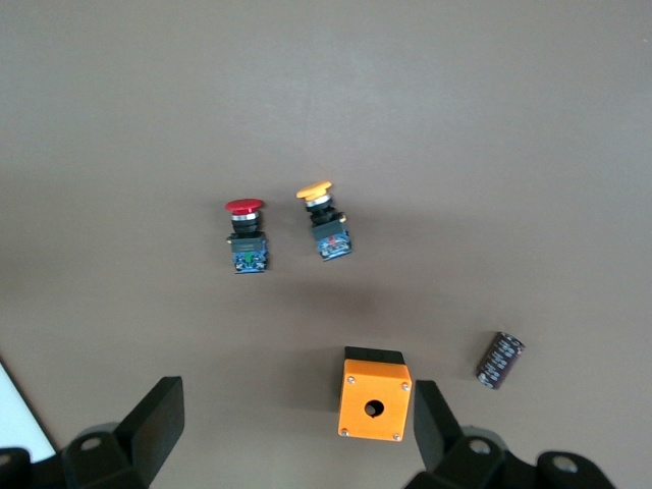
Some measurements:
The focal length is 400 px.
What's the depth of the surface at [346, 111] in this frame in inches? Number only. 16.4
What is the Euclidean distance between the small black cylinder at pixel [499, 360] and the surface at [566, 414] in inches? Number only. 5.4
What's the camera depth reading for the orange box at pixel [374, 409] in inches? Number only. 17.2
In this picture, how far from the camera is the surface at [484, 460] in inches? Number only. 3.9
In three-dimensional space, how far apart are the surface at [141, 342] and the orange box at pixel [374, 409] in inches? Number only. 11.6
